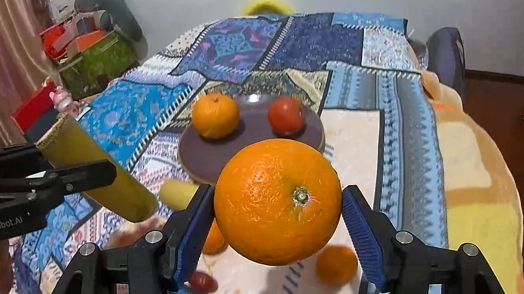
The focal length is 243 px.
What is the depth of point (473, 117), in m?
1.091
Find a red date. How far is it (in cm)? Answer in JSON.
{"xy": [203, 281], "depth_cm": 18.0}
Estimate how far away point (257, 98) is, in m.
0.389
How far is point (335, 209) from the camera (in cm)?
10.4
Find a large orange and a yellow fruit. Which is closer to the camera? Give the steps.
Large orange: pixel (278, 202), depth ~ 9.5 cm
Yellow fruit: pixel (176, 193), depth ~ 24.8 cm
Comparison: 9.5 < 24.8
Answer: large orange
